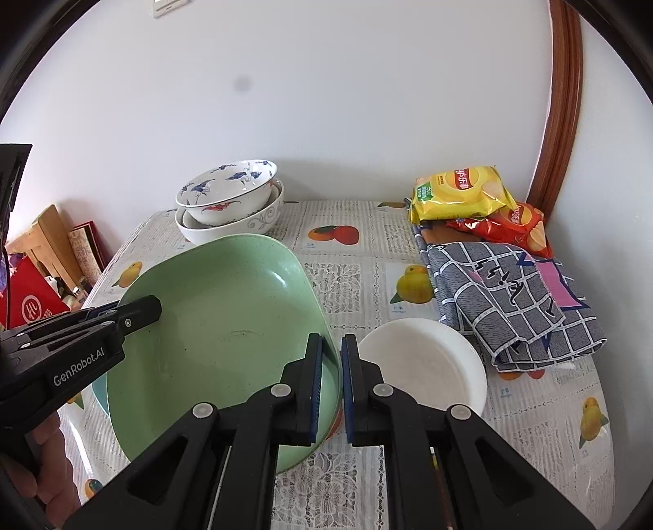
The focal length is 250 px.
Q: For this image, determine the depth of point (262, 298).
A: 16.1 centimeters.
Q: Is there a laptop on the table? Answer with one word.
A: No
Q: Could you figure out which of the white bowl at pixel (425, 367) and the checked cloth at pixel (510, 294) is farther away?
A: The checked cloth.
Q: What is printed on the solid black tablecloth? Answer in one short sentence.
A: The tablecloth isn't solid black; it's a pale cloth printed with fruit and other patterns.
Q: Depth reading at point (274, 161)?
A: 45.9 centimeters.
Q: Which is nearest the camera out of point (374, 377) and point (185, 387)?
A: Point (374, 377).
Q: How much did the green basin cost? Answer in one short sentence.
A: The photo can't show what the green basin cost.
